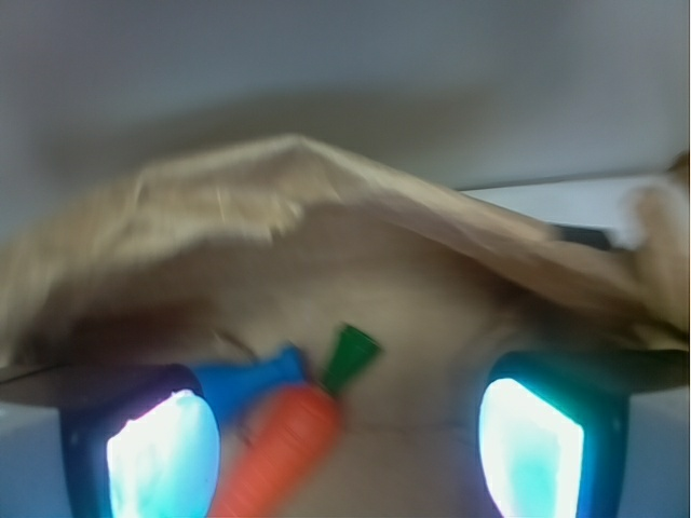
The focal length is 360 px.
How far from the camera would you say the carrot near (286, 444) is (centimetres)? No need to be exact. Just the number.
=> 14
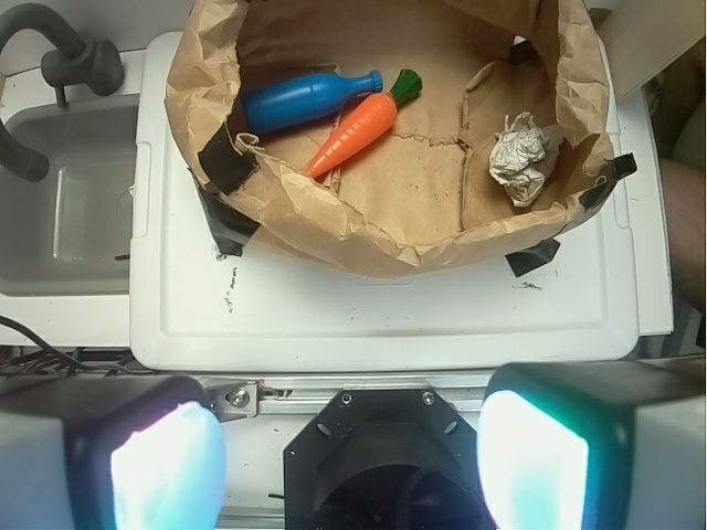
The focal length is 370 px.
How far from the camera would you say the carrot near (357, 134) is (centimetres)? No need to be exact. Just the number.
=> 28
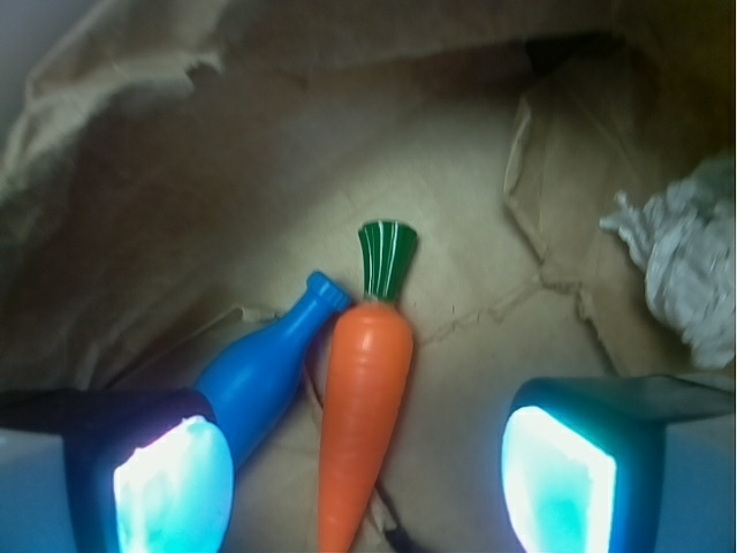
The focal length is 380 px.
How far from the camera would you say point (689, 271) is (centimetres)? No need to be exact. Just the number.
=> 10
